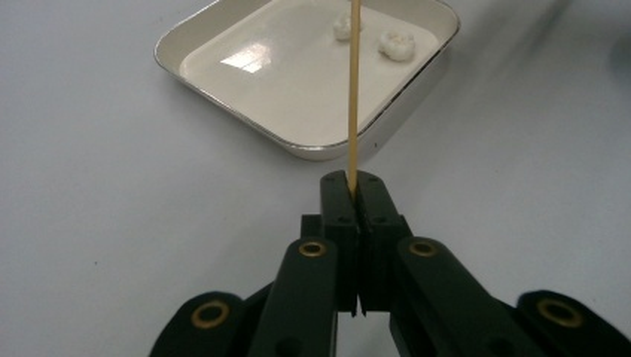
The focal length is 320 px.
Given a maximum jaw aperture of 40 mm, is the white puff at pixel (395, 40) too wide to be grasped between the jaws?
No
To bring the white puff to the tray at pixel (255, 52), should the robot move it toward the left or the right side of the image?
left
